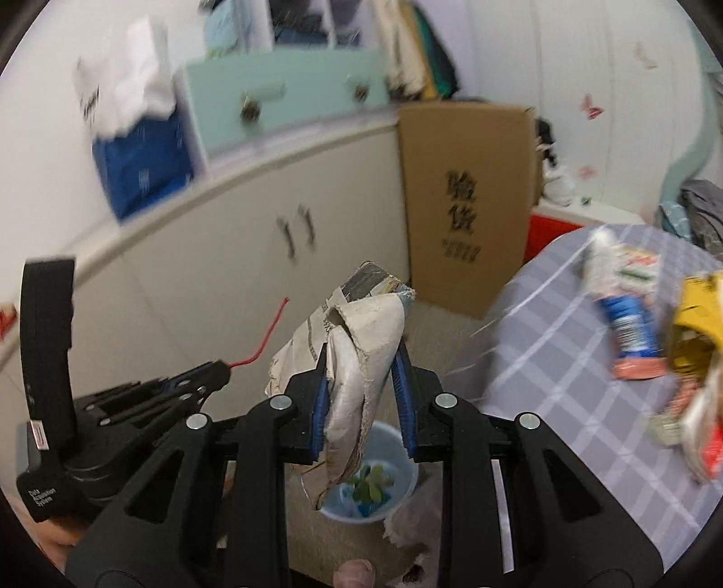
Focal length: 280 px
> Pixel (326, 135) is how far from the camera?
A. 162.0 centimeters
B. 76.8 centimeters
B
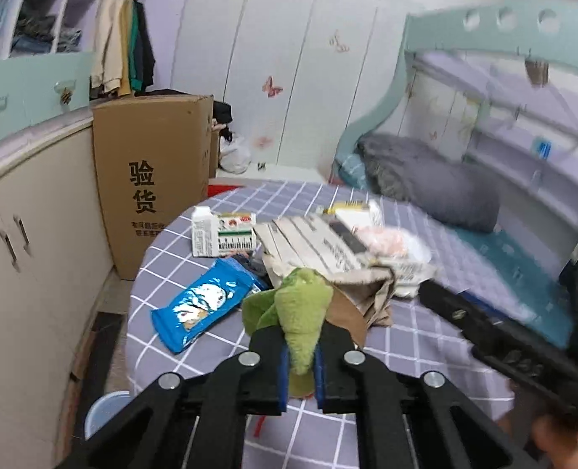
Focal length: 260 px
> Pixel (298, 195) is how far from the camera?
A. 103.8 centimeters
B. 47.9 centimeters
B
